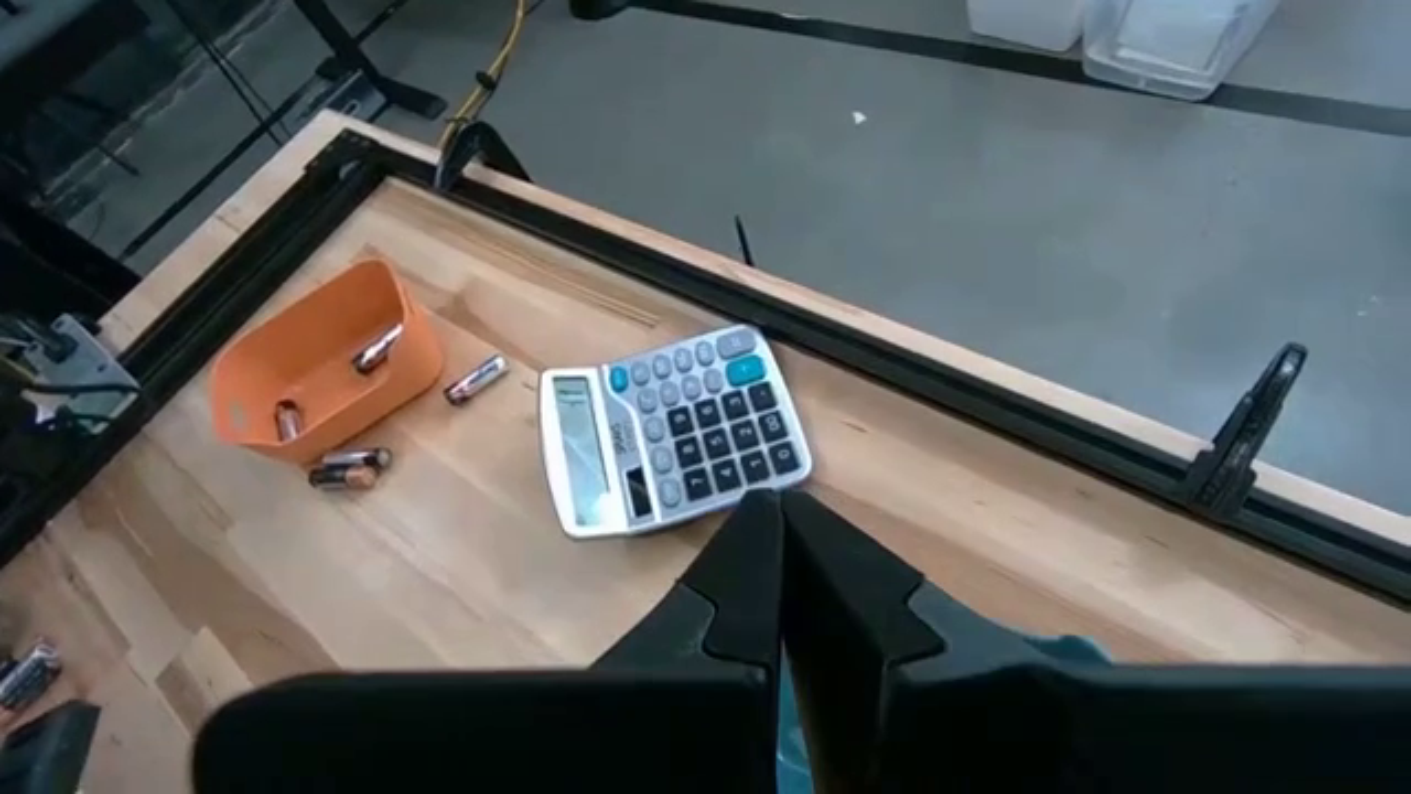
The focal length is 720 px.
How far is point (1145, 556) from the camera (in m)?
0.347
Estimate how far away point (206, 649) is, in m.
0.475
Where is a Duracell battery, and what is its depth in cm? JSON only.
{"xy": [331, 477], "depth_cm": 50.4}
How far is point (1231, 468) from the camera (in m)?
0.321
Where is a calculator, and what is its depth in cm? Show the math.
Pixel: (669, 422)
Endpoints: (544, 463), (793, 404)
Size in the image = √((793 - 544)² + (463 - 404)²) = 256 px
Physical size ≈ 14.9 cm
Distance = focal length × physical size / size in the image = 720 × 14.9 / 256 = 41.9 cm
